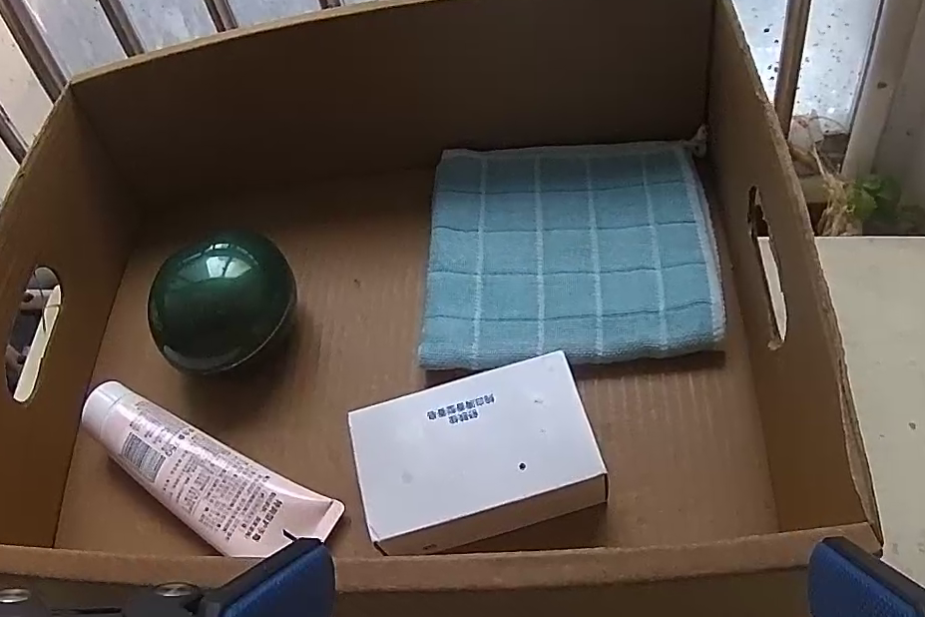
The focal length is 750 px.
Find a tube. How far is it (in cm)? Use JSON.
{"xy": [216, 489], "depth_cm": 29.0}
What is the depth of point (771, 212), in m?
0.272
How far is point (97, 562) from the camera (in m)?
0.179
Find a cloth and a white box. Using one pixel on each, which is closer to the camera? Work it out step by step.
Cloth: at (587, 251), depth ~ 35.1 cm
White box: at (487, 453), depth ~ 27.7 cm
Comparison: 27.7 < 35.1
Closer to the camera: white box
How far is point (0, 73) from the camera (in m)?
0.606
